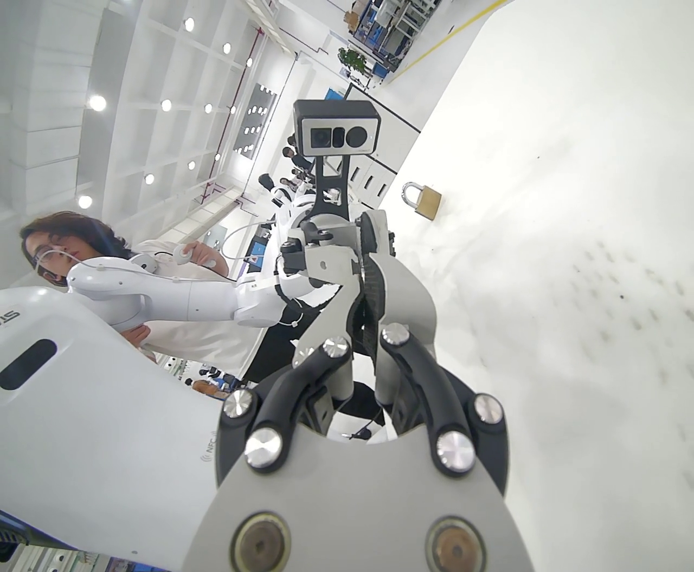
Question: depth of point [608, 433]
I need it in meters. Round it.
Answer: 0.12 meters

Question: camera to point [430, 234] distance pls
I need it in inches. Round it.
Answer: 15 inches

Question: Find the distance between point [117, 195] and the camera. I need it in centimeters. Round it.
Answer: 369 centimeters

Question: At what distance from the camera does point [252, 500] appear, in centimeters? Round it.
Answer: 5 centimeters

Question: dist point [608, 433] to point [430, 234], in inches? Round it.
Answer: 11 inches

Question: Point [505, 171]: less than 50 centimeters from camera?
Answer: Yes

